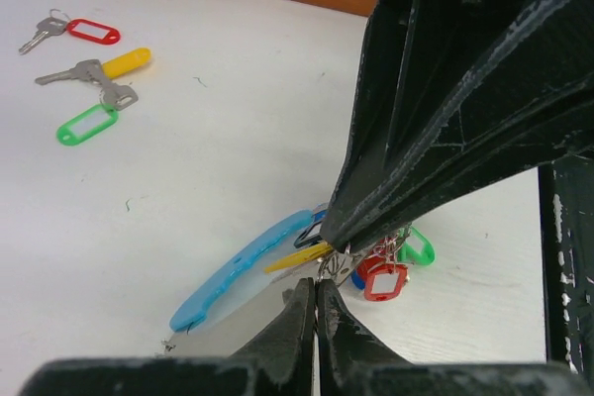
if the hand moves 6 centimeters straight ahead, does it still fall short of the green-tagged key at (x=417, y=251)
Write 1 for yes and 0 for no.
1

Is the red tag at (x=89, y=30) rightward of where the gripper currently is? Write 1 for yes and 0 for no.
0

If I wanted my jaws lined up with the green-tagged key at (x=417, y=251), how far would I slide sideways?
Right: 6.9 centimeters

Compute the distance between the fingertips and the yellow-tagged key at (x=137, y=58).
29.6 centimeters

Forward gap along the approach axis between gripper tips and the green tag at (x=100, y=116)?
18.9 centimeters

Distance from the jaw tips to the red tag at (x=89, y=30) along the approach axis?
29.1 centimeters

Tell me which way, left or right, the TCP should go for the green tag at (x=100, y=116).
Left

